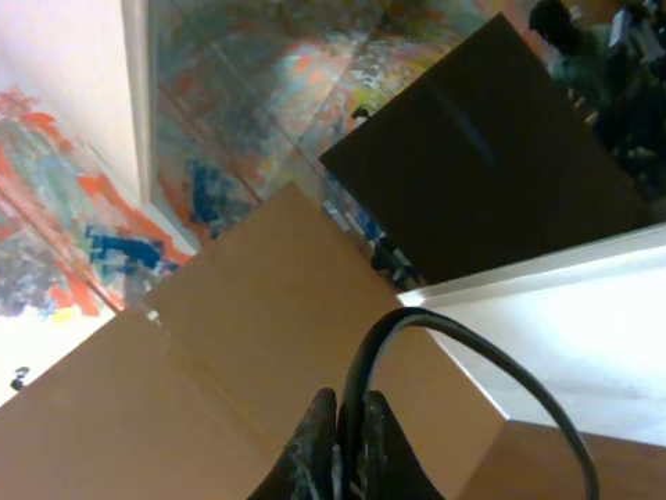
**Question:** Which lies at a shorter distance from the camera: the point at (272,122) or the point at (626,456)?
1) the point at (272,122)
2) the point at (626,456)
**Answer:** 2

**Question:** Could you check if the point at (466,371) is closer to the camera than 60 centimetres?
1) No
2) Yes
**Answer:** 1

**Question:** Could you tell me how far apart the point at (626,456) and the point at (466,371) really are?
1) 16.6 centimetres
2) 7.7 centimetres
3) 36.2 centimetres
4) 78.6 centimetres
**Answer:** 3

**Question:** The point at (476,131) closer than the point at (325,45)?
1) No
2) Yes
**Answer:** 2

